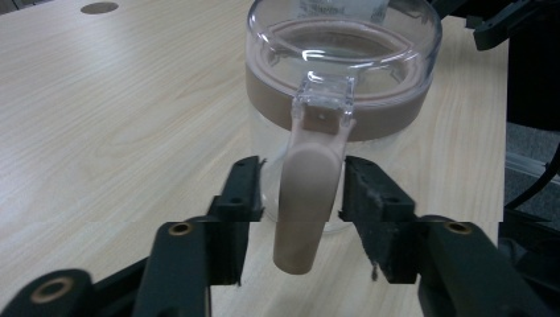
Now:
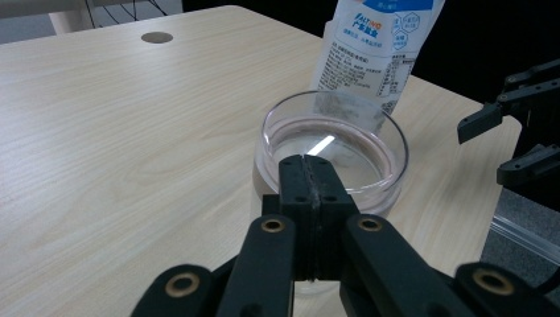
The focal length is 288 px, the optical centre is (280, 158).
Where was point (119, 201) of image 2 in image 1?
[94, 179]
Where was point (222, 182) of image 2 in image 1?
[210, 138]
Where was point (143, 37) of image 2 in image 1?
[83, 10]
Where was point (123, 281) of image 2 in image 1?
[118, 263]
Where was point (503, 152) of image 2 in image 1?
[498, 59]
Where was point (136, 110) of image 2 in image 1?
[93, 82]
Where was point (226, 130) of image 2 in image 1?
[202, 85]
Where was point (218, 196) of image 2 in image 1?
[209, 152]
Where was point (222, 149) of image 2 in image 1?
[202, 105]
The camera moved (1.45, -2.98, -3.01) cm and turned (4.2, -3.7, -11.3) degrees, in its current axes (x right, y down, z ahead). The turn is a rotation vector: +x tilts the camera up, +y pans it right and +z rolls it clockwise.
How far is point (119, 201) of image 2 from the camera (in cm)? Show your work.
Match in image 1: (94, 179)
Lens distortion: small
Corrected for the turn = (94, 179) rotated by (-4.2, 3.7, 11.3) degrees = (116, 165)
Disparity in y = 165 - 201 = -36 px
Pixels from centre = 165 - 158 = 7 px
Depth = (focal length * move down - pixels from centre * move ahead) / disparity = (288 * (-2.98) - 7 * (-3.01)) / (-36) = (-858.24 - (-21.07)) / (-36) = -837.17 / (-36) = 23.3 cm
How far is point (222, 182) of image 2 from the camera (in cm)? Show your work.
Match in image 1: (210, 138)
Lens distortion: small
Corrected for the turn = (210, 138) rotated by (-4.2, 3.7, 11.3) degrees = (233, 148)
Disparity in y = 148 - 182 = -34 px
Pixels from centre = 148 - 158 = -10 px
Depth = (focal length * move down - pixels from centre * move ahead) / disparity = (288 * (-2.98) - (-10) * (-3.01)) / (-34) = (-858.24 - 30.1) / (-34) = -888.34 / (-34) = 26.1 cm
